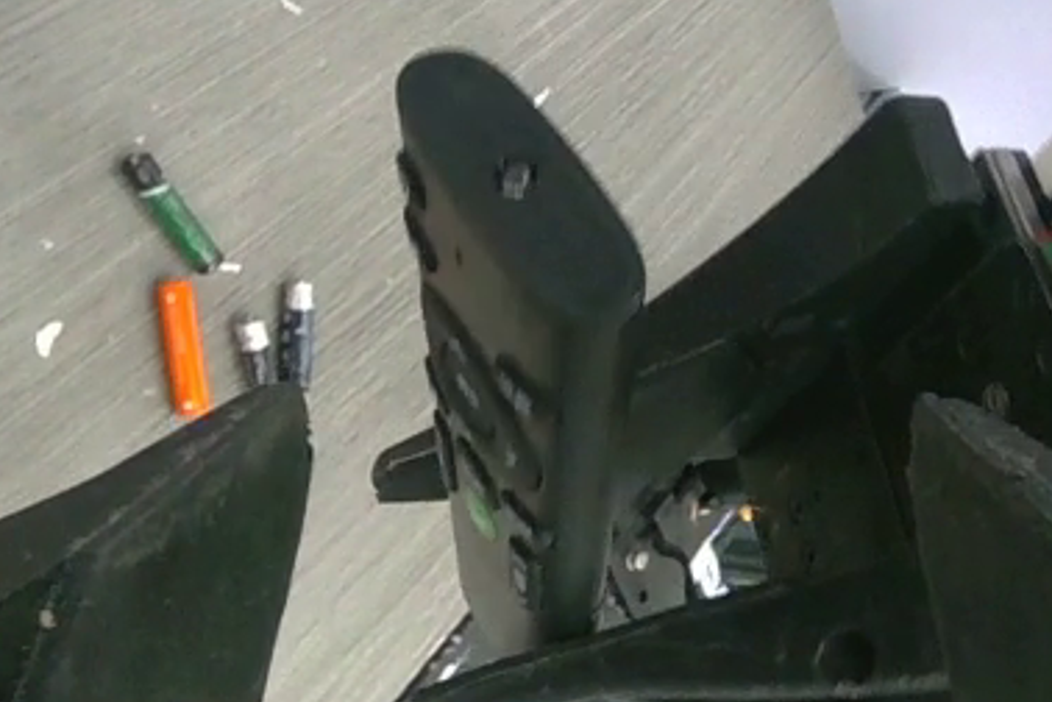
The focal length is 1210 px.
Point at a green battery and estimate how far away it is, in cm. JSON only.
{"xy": [137, 168], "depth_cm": 37.0}
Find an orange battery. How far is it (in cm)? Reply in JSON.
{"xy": [179, 307], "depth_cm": 38.0}
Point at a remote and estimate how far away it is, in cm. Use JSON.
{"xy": [516, 227], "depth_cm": 12.6}
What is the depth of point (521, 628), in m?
0.197
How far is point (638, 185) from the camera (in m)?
0.584
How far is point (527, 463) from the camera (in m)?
0.151
